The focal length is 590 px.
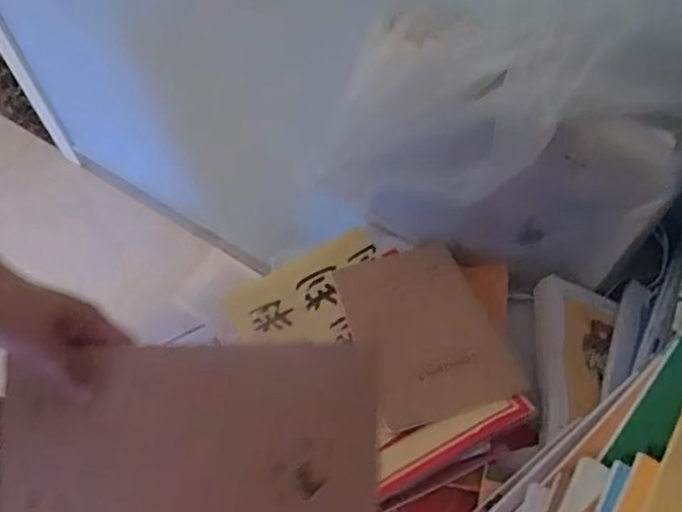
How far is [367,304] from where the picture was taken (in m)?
0.661

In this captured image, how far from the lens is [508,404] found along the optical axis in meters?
0.563

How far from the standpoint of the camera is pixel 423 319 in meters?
0.641

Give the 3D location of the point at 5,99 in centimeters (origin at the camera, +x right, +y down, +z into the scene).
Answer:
(-105.8, -49.2, 175.3)

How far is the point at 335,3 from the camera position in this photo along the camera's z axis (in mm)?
644

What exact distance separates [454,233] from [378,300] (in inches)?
4.60

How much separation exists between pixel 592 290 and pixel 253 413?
16.72 inches

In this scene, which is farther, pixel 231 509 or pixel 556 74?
pixel 556 74

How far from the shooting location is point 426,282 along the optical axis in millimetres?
672

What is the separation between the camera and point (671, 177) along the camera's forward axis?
56.5cm

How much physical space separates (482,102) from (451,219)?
0.475ft

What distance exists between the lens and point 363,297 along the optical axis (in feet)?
2.192

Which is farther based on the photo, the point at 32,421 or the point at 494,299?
the point at 494,299

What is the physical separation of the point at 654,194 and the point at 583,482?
0.960 ft

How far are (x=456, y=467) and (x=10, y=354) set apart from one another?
377 millimetres

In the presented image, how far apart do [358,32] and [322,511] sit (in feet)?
1.713

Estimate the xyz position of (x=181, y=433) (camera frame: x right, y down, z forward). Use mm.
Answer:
(-111, 121, 405)

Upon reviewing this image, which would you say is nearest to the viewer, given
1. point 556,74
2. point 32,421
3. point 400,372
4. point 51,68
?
point 32,421

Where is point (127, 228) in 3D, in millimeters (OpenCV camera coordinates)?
(-692, -91, 1856)

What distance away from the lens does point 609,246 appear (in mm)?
626

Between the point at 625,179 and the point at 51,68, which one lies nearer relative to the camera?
the point at 625,179

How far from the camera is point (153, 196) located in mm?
1472

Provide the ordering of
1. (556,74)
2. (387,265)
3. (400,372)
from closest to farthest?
(556,74), (400,372), (387,265)
